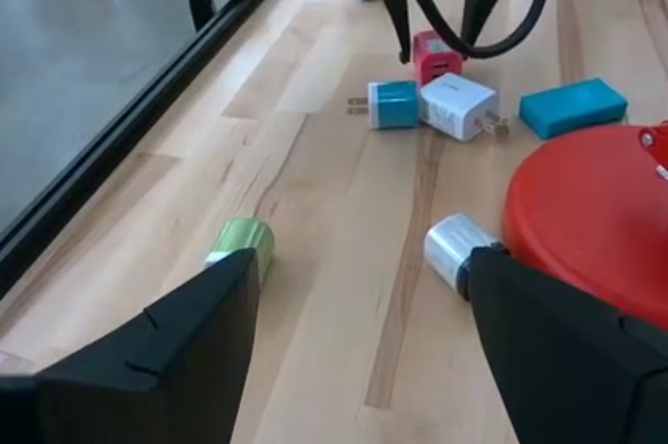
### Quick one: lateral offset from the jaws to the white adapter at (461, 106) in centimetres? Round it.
Right by 8 centimetres.

